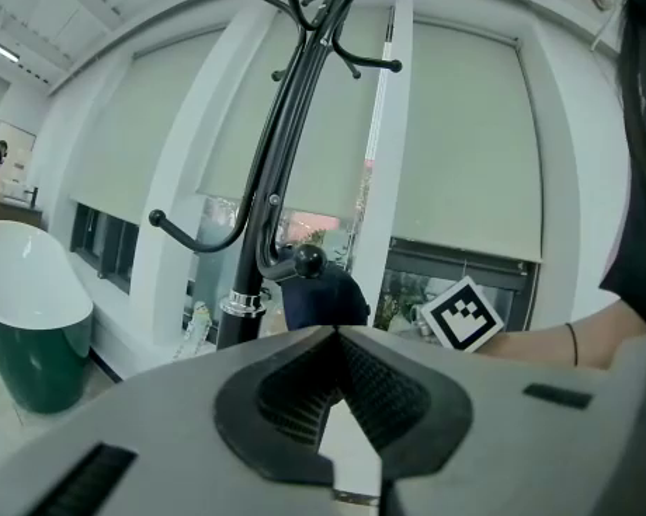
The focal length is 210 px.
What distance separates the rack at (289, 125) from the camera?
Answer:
approx. 23 cm
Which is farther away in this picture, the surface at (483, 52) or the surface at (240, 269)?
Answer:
the surface at (483, 52)
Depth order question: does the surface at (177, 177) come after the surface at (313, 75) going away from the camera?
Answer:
yes
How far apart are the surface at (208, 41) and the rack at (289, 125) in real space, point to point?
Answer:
approx. 192 cm
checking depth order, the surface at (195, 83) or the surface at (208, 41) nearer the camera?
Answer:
the surface at (195, 83)
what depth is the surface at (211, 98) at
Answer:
approx. 80 cm
